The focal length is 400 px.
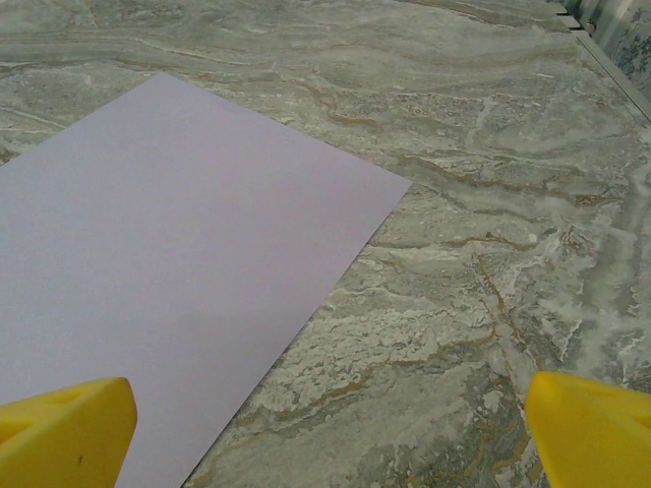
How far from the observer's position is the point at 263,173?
0.720 feet

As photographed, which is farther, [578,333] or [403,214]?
[403,214]

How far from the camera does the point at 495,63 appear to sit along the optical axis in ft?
0.962

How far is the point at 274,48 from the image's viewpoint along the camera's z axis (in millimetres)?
302

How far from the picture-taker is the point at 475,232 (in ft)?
0.645

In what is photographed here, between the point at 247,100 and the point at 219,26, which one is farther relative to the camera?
the point at 219,26

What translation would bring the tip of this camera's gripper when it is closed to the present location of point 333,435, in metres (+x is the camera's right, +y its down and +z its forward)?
(0.001, 0.032, 0.047)

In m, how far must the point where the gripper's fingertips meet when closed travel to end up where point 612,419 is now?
0.055

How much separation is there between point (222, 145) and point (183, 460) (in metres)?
0.165

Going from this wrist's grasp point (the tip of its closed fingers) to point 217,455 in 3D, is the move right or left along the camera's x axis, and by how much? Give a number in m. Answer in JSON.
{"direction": "left", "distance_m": 0.039}

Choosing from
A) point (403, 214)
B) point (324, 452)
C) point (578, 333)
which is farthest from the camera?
point (403, 214)

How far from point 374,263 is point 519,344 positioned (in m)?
0.069

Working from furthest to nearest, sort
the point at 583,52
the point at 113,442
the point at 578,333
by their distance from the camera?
the point at 583,52 → the point at 578,333 → the point at 113,442

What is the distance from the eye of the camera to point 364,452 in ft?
0.449

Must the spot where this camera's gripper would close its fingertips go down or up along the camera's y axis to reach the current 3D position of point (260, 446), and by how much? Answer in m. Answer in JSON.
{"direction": "down", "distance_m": 0.035}

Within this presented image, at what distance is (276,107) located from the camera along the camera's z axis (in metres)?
0.256

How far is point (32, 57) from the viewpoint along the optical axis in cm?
29.0

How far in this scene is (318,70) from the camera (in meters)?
0.284

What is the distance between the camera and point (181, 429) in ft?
0.462

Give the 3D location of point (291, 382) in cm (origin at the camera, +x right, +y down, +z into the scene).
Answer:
(-1.4, 5.3, 15.1)

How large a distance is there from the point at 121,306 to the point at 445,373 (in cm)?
13.7

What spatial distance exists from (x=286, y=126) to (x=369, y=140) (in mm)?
52

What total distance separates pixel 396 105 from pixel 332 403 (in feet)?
0.632

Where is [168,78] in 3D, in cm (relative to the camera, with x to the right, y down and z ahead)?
(-11.0, -11.6, 27.5)

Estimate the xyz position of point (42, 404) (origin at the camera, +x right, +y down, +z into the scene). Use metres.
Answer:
(-0.055, 0.031, 0.076)

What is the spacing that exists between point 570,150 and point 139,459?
266mm

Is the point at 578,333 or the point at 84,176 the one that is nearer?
the point at 578,333
